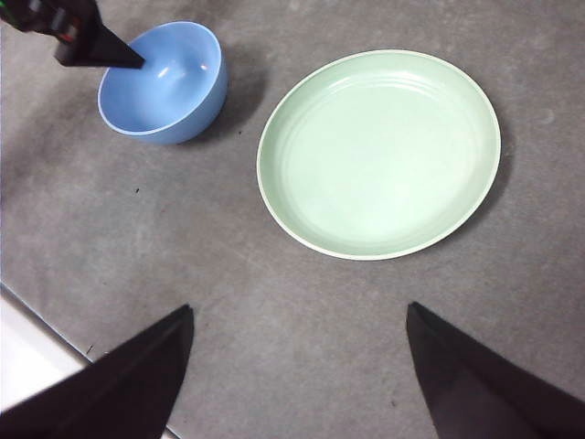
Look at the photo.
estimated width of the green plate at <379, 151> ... 19.8 cm
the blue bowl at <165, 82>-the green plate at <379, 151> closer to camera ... the green plate
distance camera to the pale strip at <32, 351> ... 38.4 cm
